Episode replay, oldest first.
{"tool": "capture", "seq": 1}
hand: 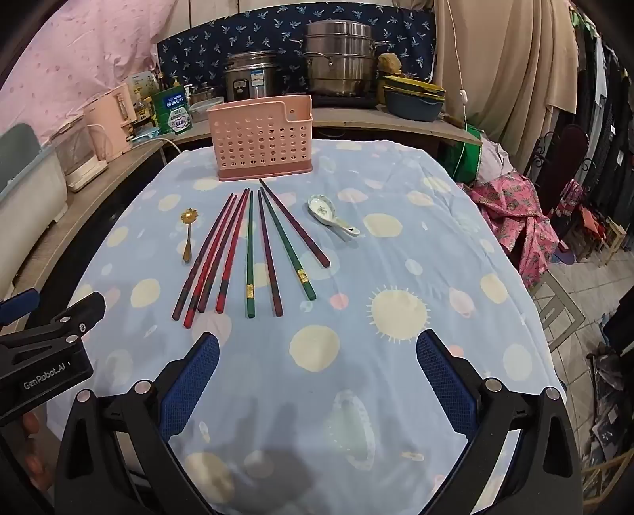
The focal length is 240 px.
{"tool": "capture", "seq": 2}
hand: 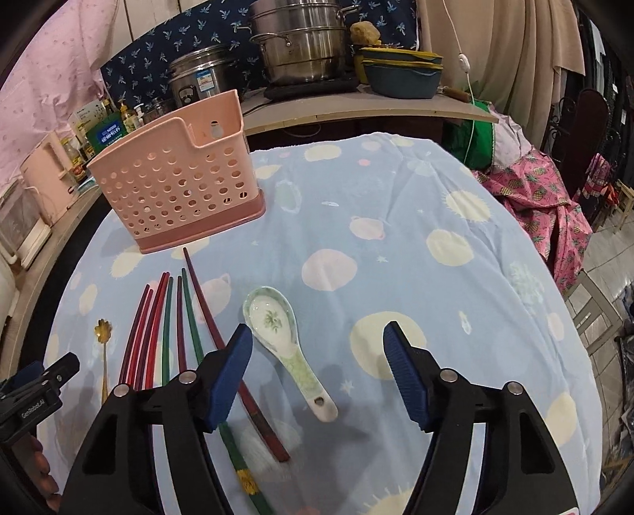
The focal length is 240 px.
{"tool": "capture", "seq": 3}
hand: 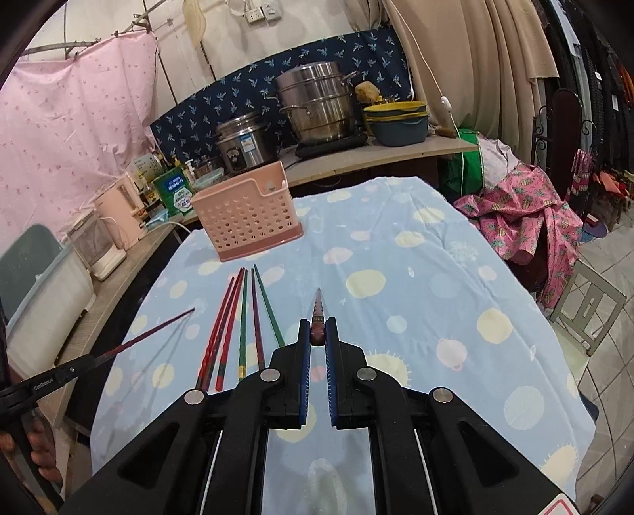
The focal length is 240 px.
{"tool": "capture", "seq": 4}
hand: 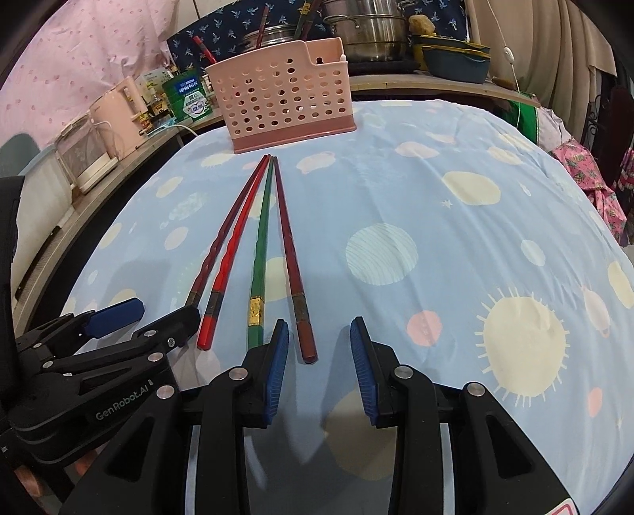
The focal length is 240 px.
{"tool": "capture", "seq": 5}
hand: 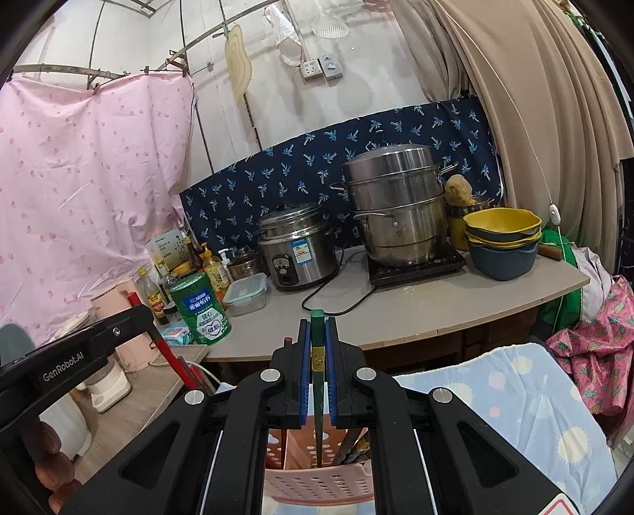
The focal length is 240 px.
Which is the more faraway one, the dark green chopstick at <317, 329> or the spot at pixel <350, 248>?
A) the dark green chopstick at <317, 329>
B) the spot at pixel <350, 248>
B)

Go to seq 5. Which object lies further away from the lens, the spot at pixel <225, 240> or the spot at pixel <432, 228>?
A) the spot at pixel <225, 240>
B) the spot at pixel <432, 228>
A)

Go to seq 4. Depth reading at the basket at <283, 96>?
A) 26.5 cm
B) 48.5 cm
A)

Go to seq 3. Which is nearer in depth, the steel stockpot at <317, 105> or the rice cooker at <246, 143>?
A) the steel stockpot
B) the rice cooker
A)

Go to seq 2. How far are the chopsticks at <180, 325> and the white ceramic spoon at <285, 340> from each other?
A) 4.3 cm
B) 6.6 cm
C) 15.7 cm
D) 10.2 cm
D)

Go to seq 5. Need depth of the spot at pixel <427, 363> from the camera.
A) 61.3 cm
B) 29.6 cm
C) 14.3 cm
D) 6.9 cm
A)

